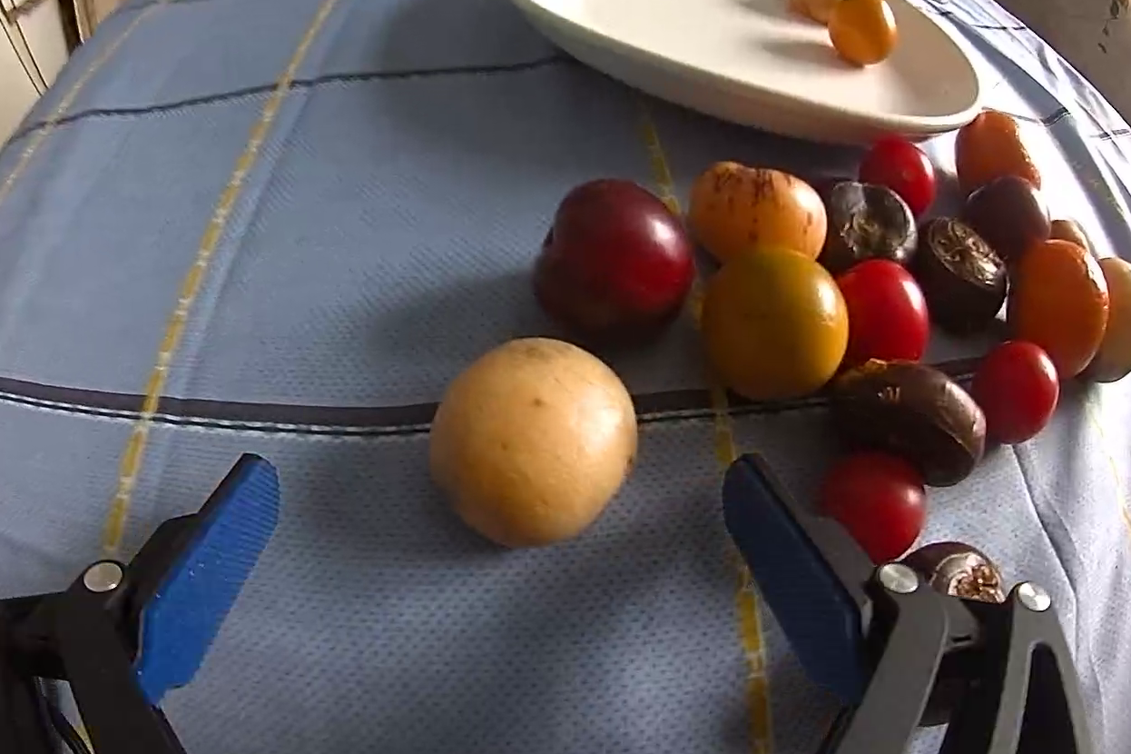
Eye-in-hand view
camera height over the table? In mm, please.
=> 123 mm.
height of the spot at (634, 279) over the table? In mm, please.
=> 28 mm.
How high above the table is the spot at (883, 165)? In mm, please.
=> 24 mm.
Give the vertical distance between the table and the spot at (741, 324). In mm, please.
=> 25 mm.
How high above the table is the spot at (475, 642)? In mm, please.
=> 0 mm.
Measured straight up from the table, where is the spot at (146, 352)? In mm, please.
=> 0 mm.
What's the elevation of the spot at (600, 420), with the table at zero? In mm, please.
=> 27 mm.
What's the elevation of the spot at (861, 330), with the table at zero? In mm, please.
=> 20 mm.
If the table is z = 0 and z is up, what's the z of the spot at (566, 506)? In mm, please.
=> 23 mm.
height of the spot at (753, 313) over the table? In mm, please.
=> 28 mm.
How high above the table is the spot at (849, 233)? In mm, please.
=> 19 mm.
